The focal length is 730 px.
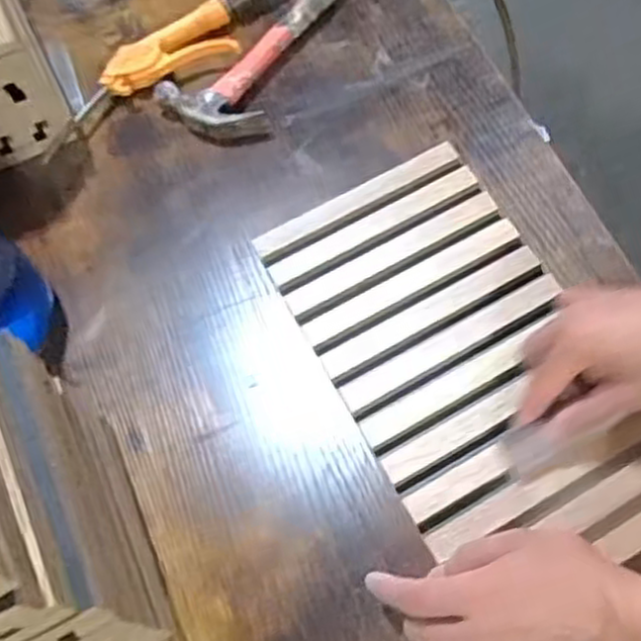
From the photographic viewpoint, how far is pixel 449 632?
413mm

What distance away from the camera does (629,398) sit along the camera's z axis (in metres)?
0.431

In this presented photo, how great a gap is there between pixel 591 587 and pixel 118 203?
0.507m

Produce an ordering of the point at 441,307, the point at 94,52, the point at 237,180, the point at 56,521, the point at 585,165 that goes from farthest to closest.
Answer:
the point at 585,165, the point at 94,52, the point at 237,180, the point at 441,307, the point at 56,521

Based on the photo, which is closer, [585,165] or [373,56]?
[373,56]

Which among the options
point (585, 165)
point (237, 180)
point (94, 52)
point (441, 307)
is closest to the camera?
point (441, 307)

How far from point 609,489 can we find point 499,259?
0.199 m

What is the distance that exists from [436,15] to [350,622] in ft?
1.872

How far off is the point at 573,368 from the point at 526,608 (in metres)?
0.151

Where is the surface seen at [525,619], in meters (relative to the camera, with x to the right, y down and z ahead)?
(0.119, 0.174, 0.395)

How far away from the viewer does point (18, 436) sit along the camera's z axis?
44.4cm

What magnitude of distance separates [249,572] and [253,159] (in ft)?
1.172

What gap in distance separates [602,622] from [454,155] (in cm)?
39.3

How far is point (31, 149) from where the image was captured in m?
0.734

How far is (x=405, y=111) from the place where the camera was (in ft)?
2.221

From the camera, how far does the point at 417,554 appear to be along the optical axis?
48.3 cm

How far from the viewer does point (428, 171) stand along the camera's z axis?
0.612 meters

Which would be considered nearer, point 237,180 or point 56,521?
point 56,521

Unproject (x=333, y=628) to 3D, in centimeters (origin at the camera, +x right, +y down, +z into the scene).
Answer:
(1.2, 20.4, 47.5)

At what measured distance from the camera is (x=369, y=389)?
535 millimetres

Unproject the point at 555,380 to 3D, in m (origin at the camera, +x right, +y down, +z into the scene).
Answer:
(0.154, 0.039, 0.452)

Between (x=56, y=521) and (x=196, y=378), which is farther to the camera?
(x=196, y=378)

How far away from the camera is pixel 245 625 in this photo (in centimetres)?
48.9
